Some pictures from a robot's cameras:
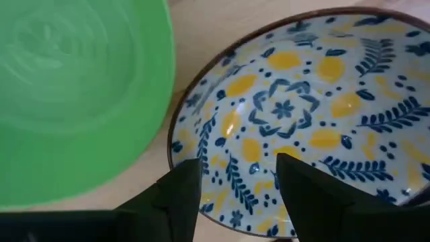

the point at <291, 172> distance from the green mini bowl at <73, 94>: 0.12 metres
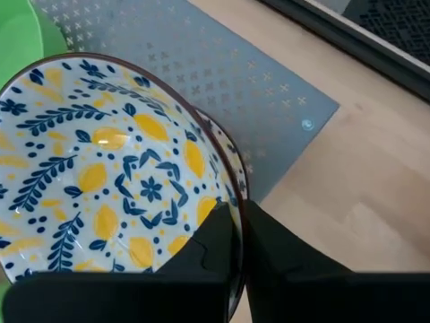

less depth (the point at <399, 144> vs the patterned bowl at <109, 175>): the patterned bowl at <109, 175>
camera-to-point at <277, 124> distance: 0.22 metres
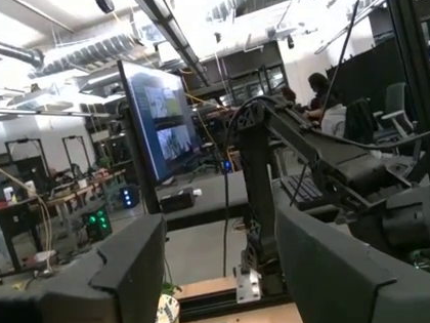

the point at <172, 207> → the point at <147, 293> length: 1.09 metres
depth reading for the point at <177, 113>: 1.48 metres
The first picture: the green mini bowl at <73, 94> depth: 0.12 metres
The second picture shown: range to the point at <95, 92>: 0.12 metres
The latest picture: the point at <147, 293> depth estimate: 0.08 metres
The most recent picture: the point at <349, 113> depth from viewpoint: 3.45 metres
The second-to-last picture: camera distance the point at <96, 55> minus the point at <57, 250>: -0.04 metres
